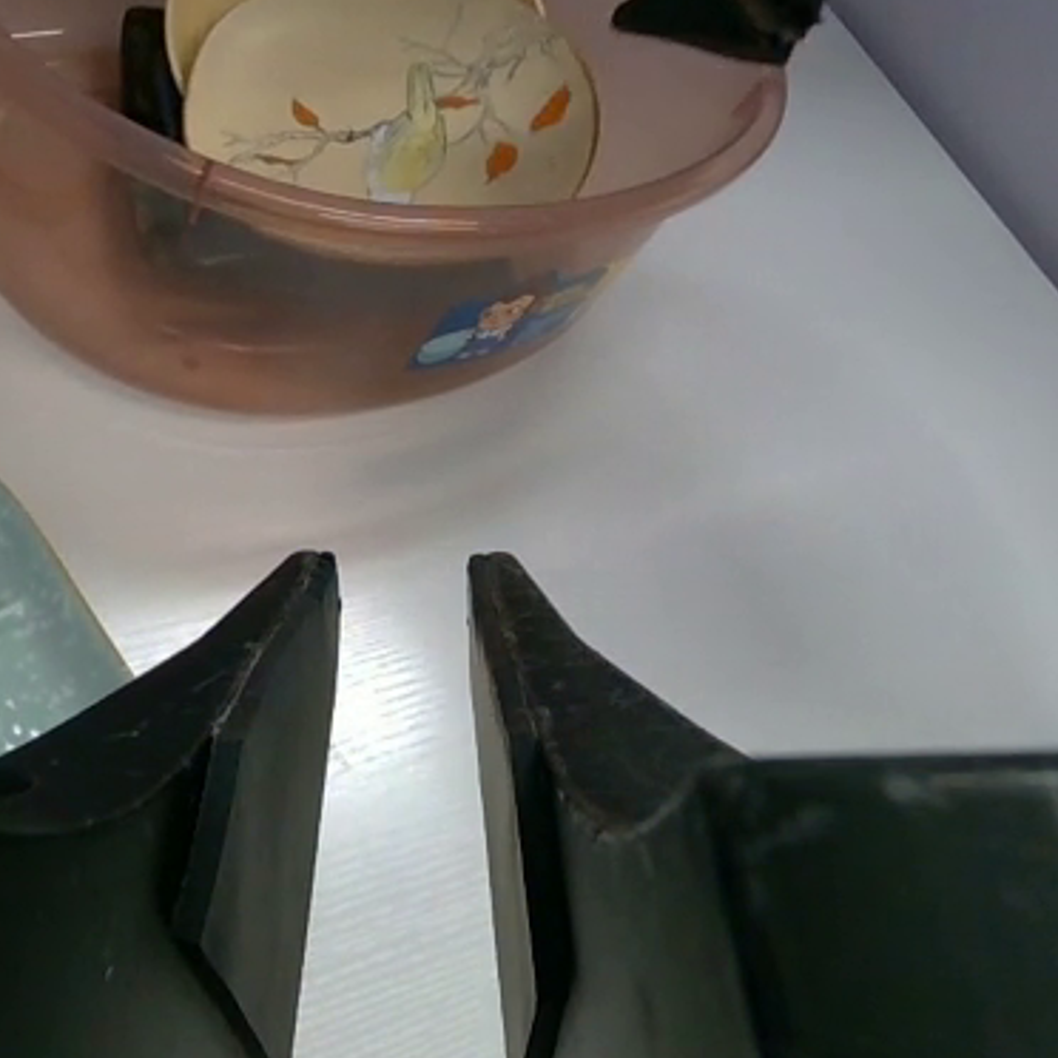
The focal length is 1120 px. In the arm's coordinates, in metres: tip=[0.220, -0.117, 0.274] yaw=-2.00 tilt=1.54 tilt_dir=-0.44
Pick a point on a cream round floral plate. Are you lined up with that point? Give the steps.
Cream round floral plate: at (371, 83)
Going straight down, the gripper lands at: (128, 984)
Gap right in the picture ≈ 0.043 m
Gap up in the picture ≈ 0.392 m
Picture right, in the arm's axes = (cos(yaw), sin(yaw)) = (cos(-2.00), sin(-2.00)) = (-0.416, -0.909)
Picture up, in the arm's axes = (-sin(yaw), cos(yaw)) = (0.909, -0.416)
Move = gap right × picture right + gap up × picture up = 0.043 × (-0.416, -0.909) + 0.392 × (0.909, -0.416) = (0.338, -0.202) m
Goal = tip + move = (0.220, -0.117) + (0.338, -0.202) = (0.558, -0.319) m
Length of the move = √(0.338² + (-0.202)²) = 0.394 m
Lined up (within 0.02 m)? 0.394 ≥ 0.02, so no
